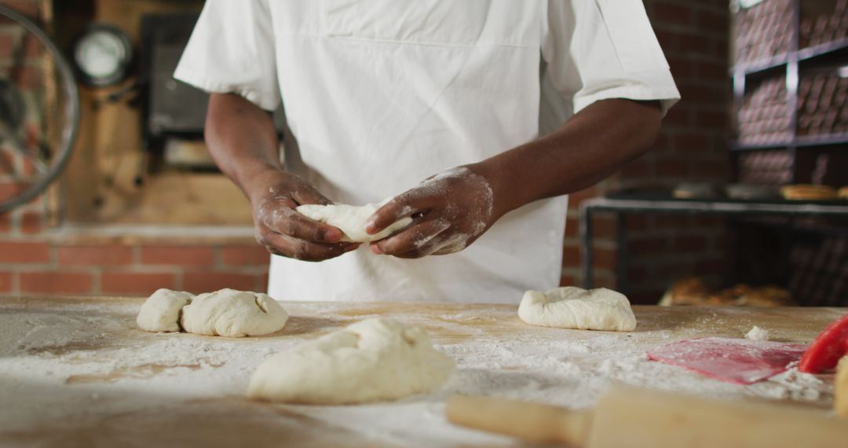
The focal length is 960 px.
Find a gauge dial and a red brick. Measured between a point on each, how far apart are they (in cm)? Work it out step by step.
Gauge dial: at (103, 55), depth: about 245.3 cm
Red brick: at (136, 283), depth: about 239.7 cm
Offset in the image plane: about 58.4 cm
Depth offset = 245.3 - 239.7 = 5.6 cm
Distance = sqrt(offset in the image plane^2 + depth offset^2) = sqrt(58.4^2 + 5.6^2) = 58.7 cm
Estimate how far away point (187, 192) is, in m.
2.54
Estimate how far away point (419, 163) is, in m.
1.45
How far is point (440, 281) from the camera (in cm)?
146.1
